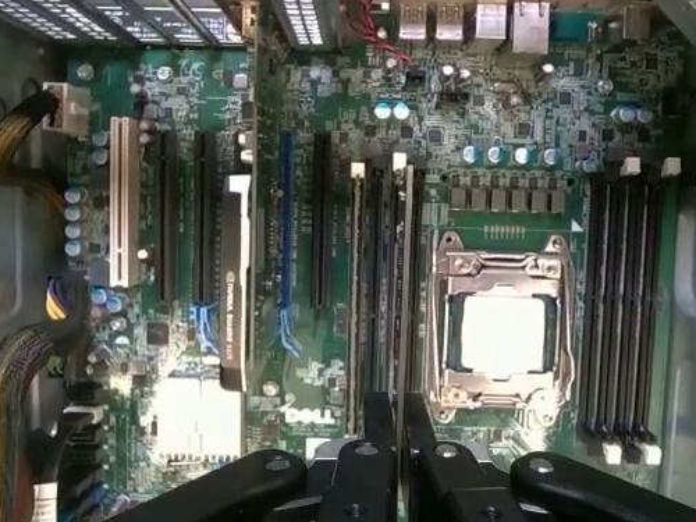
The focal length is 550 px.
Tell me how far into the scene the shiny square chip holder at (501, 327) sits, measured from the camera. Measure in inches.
11.2 in
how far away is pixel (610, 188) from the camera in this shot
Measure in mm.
282 mm
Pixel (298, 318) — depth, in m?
0.294 m
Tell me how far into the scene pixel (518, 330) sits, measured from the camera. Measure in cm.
28.5 cm
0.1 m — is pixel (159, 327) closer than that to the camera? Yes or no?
no
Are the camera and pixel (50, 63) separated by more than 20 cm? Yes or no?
yes
